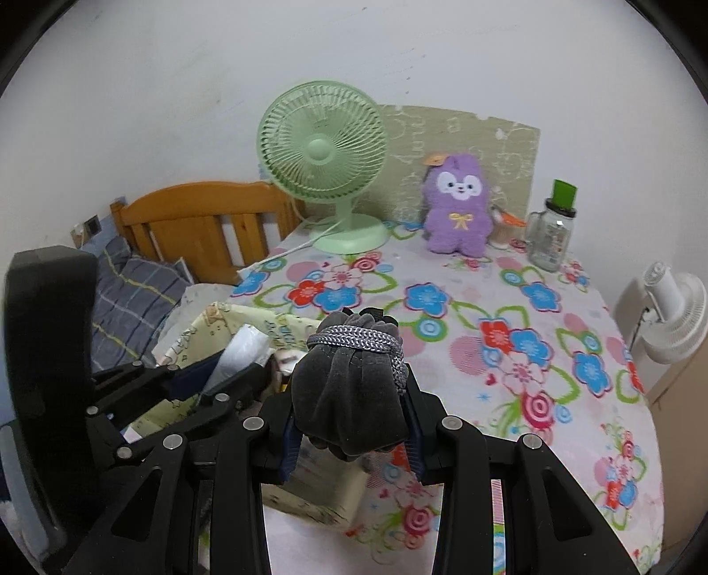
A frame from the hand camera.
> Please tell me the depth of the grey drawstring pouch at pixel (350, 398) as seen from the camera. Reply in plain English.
Estimated at 85mm.
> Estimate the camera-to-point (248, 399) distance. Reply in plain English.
I'd say 149mm.
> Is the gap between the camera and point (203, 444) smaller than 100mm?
yes
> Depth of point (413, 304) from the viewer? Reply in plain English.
405mm or so.
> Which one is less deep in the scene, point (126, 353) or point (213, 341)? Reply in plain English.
It's point (213, 341).
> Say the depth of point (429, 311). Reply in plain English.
Approximately 391mm.
